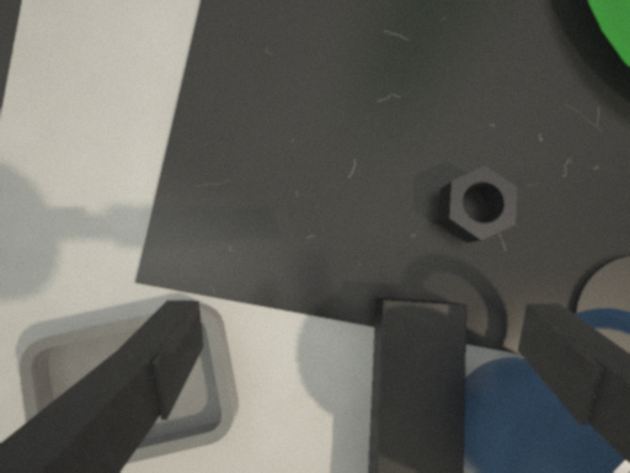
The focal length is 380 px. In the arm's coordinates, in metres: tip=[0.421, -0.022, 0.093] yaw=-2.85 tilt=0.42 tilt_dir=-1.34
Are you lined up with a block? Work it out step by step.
Block: at (417, 387)
Where the gripper would land: (335, 300)
Error right in the picture ≈ 0.042 m
Error up in the picture ≈ -0.045 m
Picture right, in the arm's axes = (cos(yaw), sin(yaw)) = (cos(-2.85), sin(-2.85)) = (-0.958, -0.287)
Picture up, in the arm's axes = (-sin(yaw), cos(yaw)) = (0.287, -0.958)
Move = error right * picture right + error up * picture up = 0.042 * (-0.958, -0.287) + (-0.045) * (0.287, -0.958) = (-0.053, 0.031) m
New position = tip + move = (0.421, -0.022) + (-0.053, 0.031) = (0.368, 0.009) m
Distance to move = sqrt((-0.053)^2 + 0.031^2) = 0.061 m
Lined up (within 0.02 m)? 0.061 >= 0.02, so no
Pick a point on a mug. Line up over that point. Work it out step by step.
Mug: at (533, 419)
Where the gripper would land: (335, 300)
Error right in the picture ≈ 0.080 m
Error up in the picture ≈ -0.046 m
Picture right, in the arm's axes = (cos(yaw), sin(yaw)) = (cos(-2.85), sin(-2.85)) = (-0.958, -0.287)
Picture up, in the arm's axes = (-sin(yaw), cos(yaw)) = (0.287, -0.958)
Move = error right * picture right + error up * picture up = 0.080 * (-0.958, -0.287) + (-0.046) * (0.287, -0.958) = (-0.090, 0.021) m
New position = tip + move = (0.421, -0.022) + (-0.090, 0.021) = (0.331, -0.001) m
Distance to move = sqrt((-0.090)^2 + 0.021^2) = 0.092 m
Lined up before the move (within 0.02 m)? 0.092 >= 0.02, so no
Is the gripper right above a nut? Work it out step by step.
Nut: at (495, 200)
Where the gripper would land: (335, 300)
Error right in the picture ≈ 0.097 m
Error up in the picture ≈ 0.062 m
Picture right, in the arm's axes = (cos(yaw), sin(yaw)) = (cos(-2.85), sin(-2.85)) = (-0.958, -0.287)
Picture up, in the arm's axes = (-sin(yaw), cos(yaw)) = (0.287, -0.958)
Move = error right * picture right + error up * picture up = 0.097 * (-0.958, -0.287) + 0.062 * (0.287, -0.958) = (-0.075, -0.087) m
New position = tip + move = (0.421, -0.022) + (-0.075, -0.087) = (0.346, -0.109) m
Distance to move = sqrt((-0.075)^2 + (-0.087)^2) = 0.115 m
Lined up (within 0.02 m)? 0.115 >= 0.02, so no
